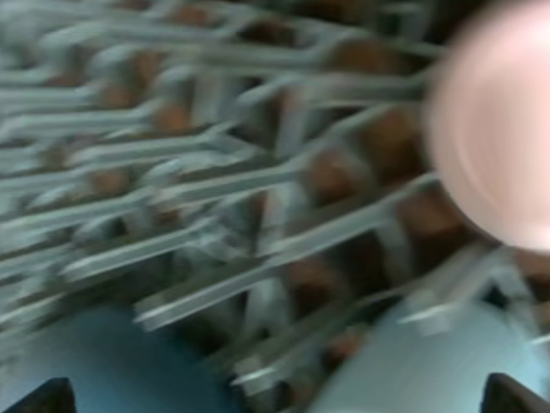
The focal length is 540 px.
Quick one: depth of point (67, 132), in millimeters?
339 millimeters
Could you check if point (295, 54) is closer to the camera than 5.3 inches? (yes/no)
no
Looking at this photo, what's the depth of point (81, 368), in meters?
0.252 meters
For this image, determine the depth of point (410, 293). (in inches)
9.2 inches
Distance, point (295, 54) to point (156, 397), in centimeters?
16.6 centimeters
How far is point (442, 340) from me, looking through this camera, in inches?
7.1 inches
